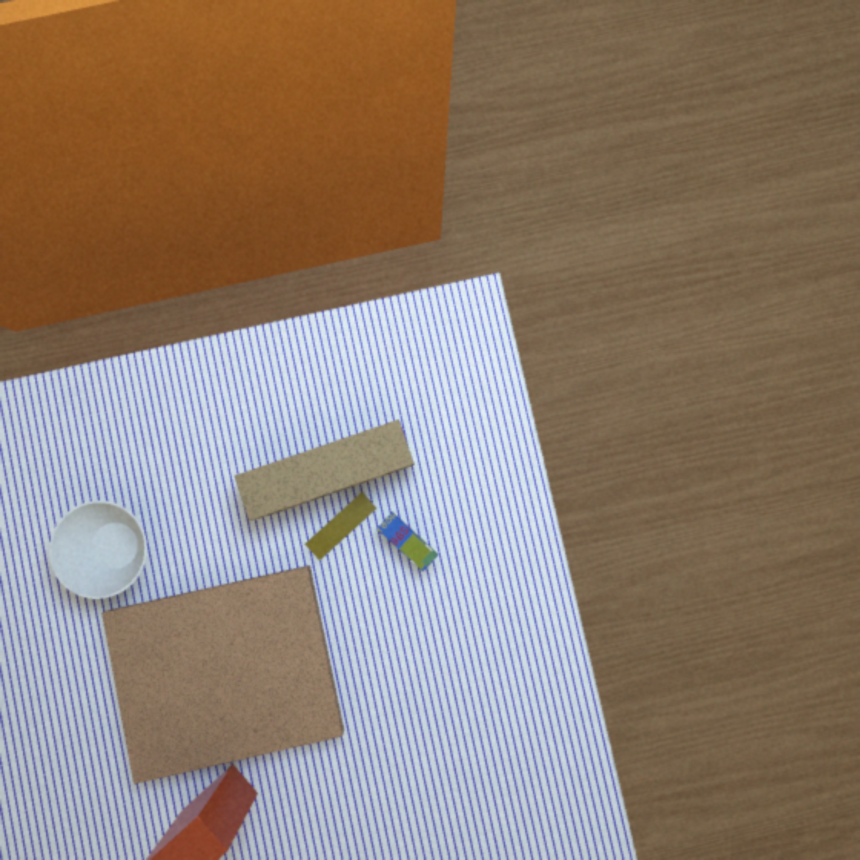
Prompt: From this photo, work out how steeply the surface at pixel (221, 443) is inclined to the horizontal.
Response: approximately 0°

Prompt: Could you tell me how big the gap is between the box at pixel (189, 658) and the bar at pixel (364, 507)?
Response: approximately 1.1 centimeters

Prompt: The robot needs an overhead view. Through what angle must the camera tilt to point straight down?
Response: approximately 4°

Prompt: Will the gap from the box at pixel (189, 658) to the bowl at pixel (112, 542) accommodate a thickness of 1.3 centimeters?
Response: yep

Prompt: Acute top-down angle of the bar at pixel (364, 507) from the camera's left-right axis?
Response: approximately 42°

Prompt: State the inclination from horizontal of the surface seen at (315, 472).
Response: approximately 0°

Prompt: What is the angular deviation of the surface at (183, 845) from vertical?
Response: approximately 89°

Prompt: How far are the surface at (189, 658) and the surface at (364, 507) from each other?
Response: approximately 23.8 centimeters

